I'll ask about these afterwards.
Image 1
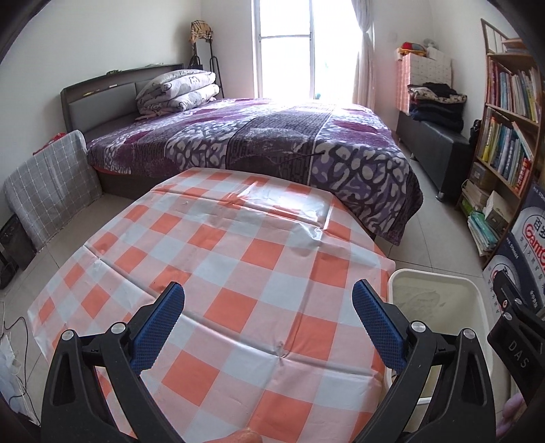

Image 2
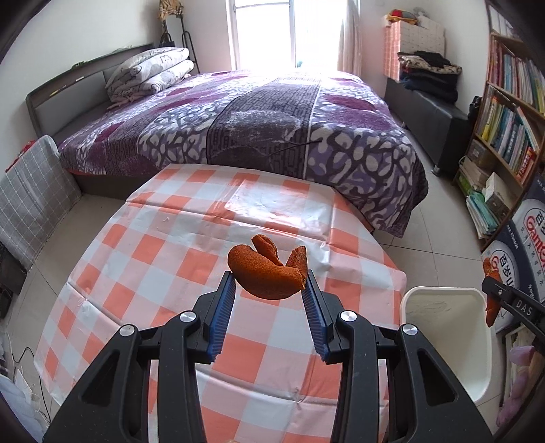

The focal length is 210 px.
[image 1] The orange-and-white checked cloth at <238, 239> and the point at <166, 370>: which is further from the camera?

The orange-and-white checked cloth at <238, 239> is farther.

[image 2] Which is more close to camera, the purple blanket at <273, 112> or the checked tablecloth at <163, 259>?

Going with the checked tablecloth.

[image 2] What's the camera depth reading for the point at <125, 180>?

Roughly 70.9 centimeters.

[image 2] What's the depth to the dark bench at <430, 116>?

It's 85.9 centimeters away.

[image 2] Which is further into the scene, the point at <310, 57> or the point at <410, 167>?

The point at <310, 57>, by depth.

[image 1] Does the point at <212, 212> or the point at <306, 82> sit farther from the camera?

That's the point at <306, 82>.

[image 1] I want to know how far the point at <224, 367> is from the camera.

Close to 20.0 centimeters.

